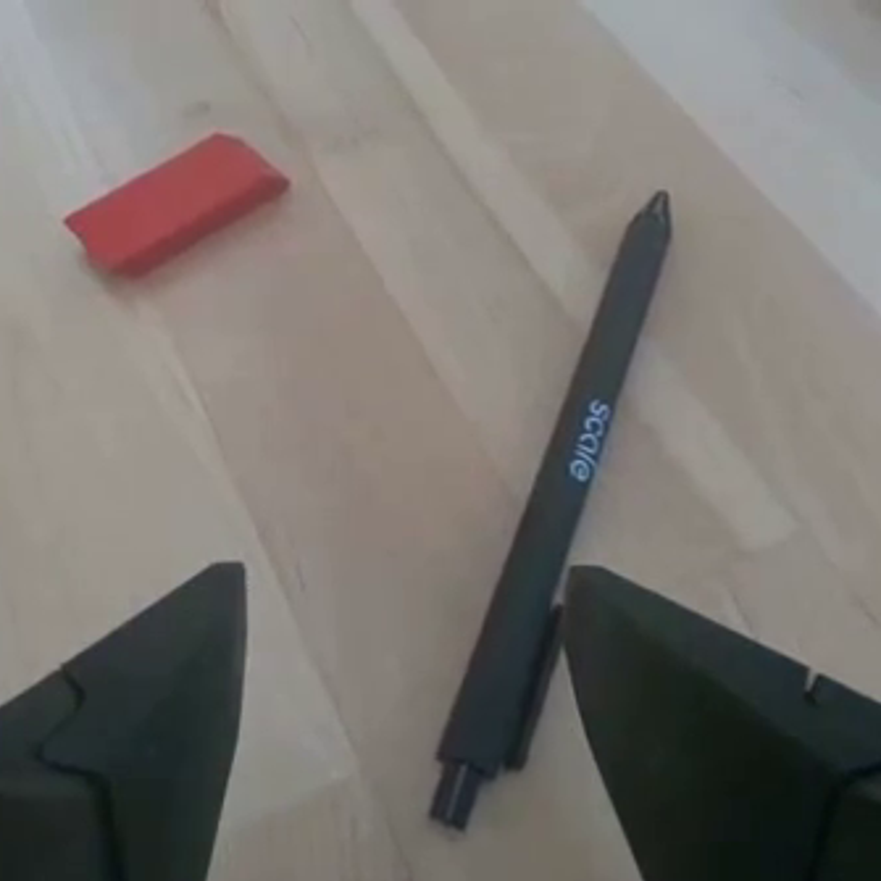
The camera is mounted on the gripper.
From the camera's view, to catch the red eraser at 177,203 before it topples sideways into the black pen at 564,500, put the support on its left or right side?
right
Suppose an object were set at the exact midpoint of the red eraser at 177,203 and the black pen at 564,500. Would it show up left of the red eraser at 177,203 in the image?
no
